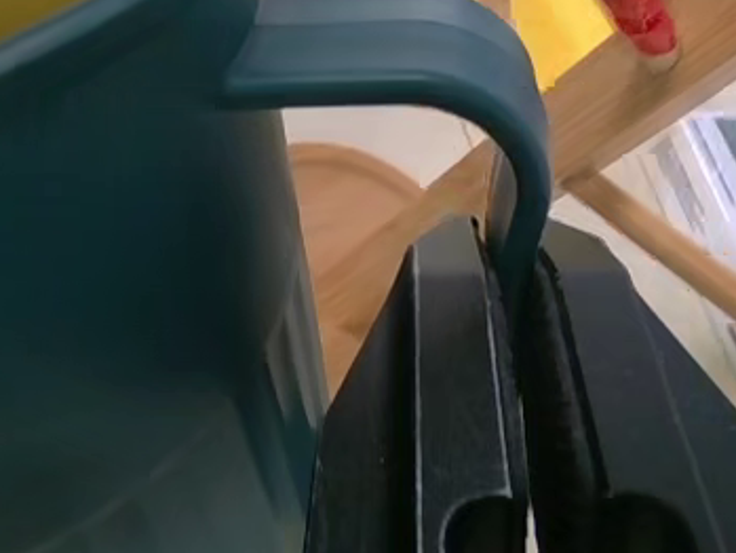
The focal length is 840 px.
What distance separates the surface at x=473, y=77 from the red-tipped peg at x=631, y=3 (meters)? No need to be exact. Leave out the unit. 0.07
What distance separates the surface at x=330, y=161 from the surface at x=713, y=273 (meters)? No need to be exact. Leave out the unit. 0.16
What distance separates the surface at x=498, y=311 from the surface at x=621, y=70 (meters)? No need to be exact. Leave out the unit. 0.11
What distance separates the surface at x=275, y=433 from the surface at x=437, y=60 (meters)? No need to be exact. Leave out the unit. 0.05
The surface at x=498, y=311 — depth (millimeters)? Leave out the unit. 78
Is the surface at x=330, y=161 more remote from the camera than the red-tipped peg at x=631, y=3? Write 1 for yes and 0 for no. 1
